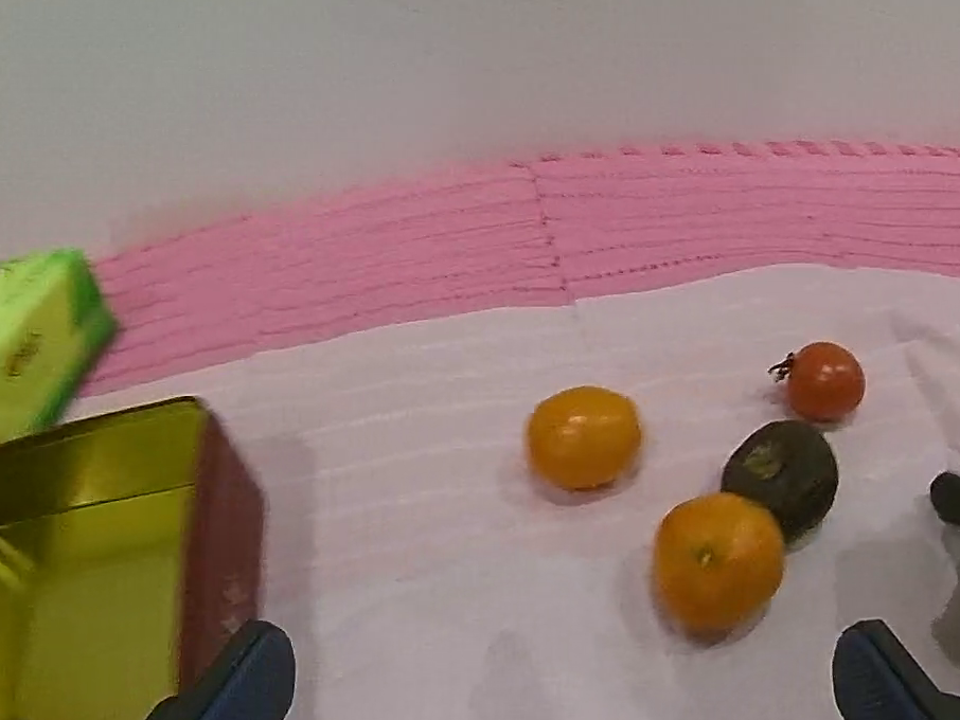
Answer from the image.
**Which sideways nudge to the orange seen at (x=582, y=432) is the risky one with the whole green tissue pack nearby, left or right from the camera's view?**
left

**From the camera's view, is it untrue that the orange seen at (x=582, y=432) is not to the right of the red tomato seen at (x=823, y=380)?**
no

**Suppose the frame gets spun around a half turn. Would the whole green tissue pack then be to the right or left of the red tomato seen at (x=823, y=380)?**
right

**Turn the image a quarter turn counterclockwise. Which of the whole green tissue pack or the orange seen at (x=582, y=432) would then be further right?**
the orange

